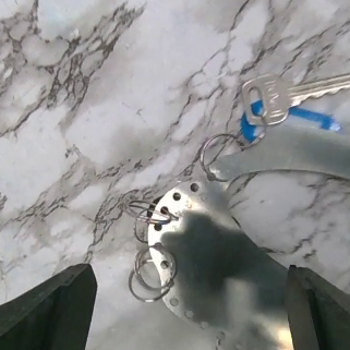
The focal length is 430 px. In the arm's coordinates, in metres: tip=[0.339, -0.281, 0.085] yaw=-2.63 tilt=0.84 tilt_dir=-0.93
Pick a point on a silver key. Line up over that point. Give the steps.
Silver key: pixel (299, 90)
Spot straight below the gripper: (215, 254)
Offset right in the picture ≈ 0.041 m
Offset up in the picture ≈ 0.080 m
Picture right, in the arm's axes = (cos(yaw), sin(yaw)) = (cos(-2.63), sin(-2.63)) = (-0.872, -0.490)
Picture up, in the arm's axes = (-sin(yaw), cos(yaw)) = (0.490, -0.872)
Move = offset right · picture right + offset up · picture up = 0.041 · (-0.872, -0.490) + 0.080 · (0.490, -0.872) = (0.003, -0.090) m
New position = tip + move = (0.339, -0.281) + (0.003, -0.090) = (0.342, -0.371) m
Length of the move = √(0.003² + (-0.090)²) = 0.090 m
Lined up already (within 0.02 m)? 0.090 ≥ 0.02, so no
